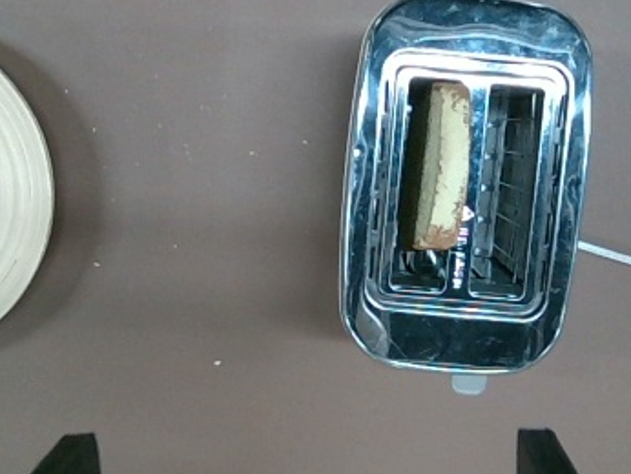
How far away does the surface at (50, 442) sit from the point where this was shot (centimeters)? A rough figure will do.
69 centimeters
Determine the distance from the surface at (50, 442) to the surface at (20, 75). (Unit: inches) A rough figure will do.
13 inches
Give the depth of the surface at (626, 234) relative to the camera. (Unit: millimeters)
624 millimeters
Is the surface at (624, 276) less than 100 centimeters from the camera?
yep
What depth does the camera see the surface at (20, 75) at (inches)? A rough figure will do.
25 inches
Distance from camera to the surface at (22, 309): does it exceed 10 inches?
yep
